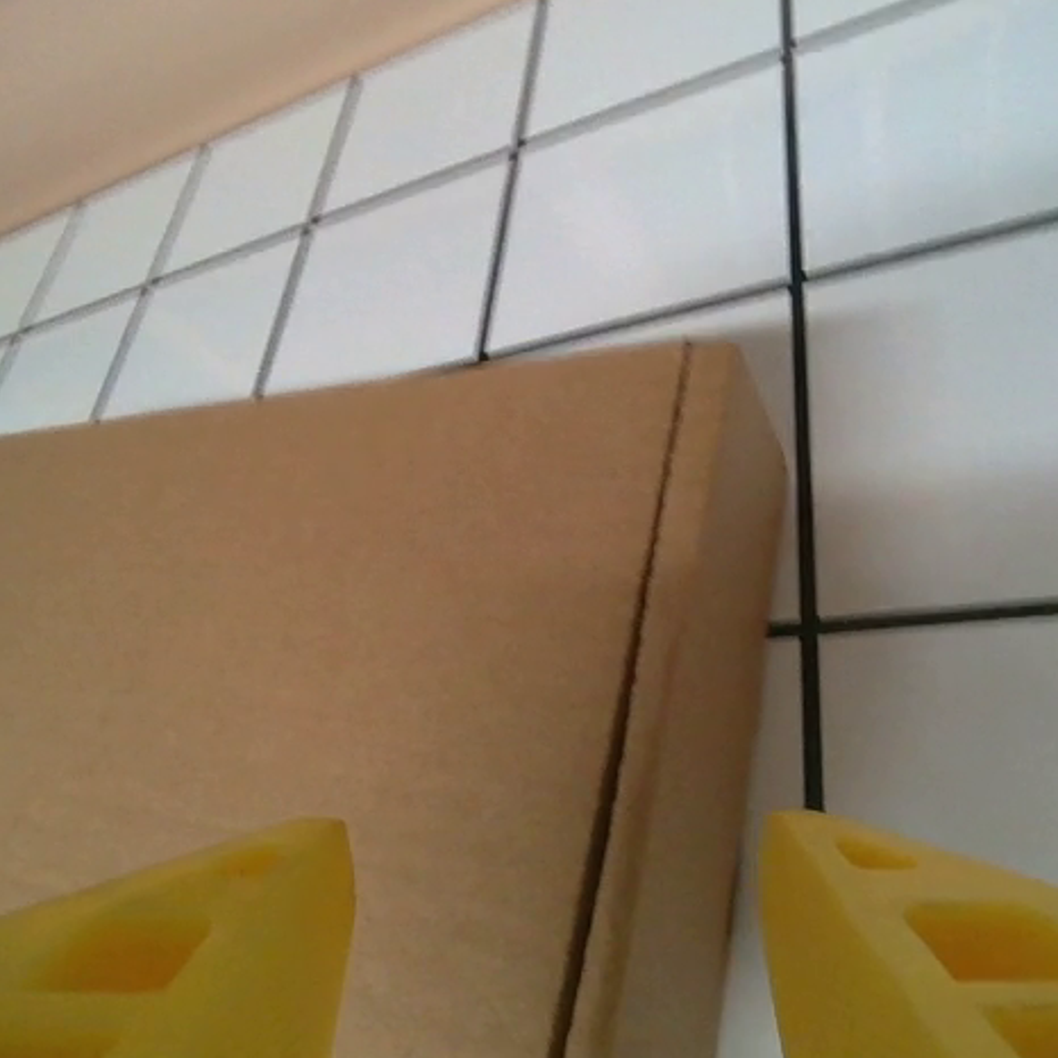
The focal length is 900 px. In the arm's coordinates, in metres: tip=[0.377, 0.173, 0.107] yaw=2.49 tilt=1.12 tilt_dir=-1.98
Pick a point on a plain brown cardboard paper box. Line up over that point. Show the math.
Plain brown cardboard paper box: at (448, 614)
Spot straight below the gripper: (794, 982)
Gap right in the picture ≈ -0.044 m
Gap up in the picture ≈ 0.062 m
Picture right, in the arm's axes = (cos(yaw), sin(yaw)) = (cos(2.49), sin(2.49)) = (-0.795, 0.606)
Picture up, in the arm's axes = (-sin(yaw), cos(yaw)) = (-0.606, -0.795)
Move = gap right × picture right + gap up × picture up = -0.044 × (-0.795, 0.606) + 0.062 × (-0.606, -0.795) = (-0.003, -0.076) m
Goal = tip + move = (0.377, 0.173) + (-0.003, -0.076) = (0.374, 0.097) m
Distance to move = √((-0.003)² + (-0.076)²) = 0.076 m
Lined up to begin with (within 0.02 m)? 0.076 ≥ 0.02, so no
